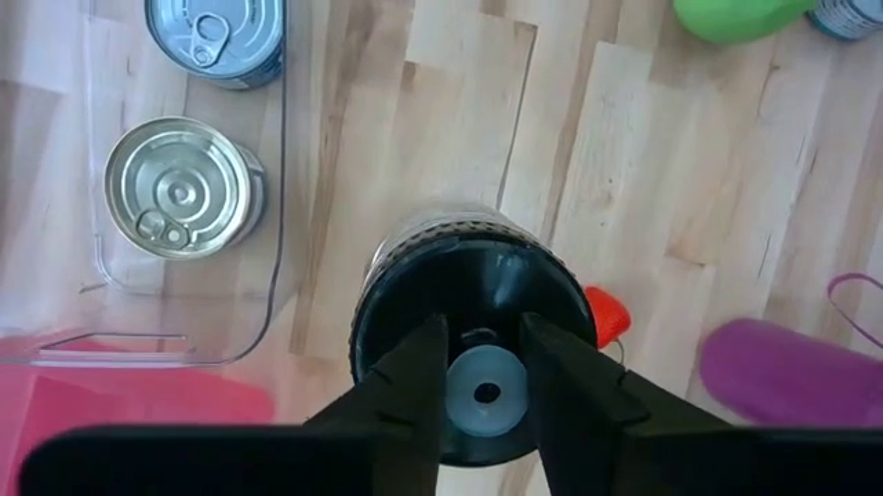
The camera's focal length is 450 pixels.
[INFO] the can located at (184,189) physical width (m): 0.09
[INFO] camera depth of the can located at (184,189) (m): 0.27
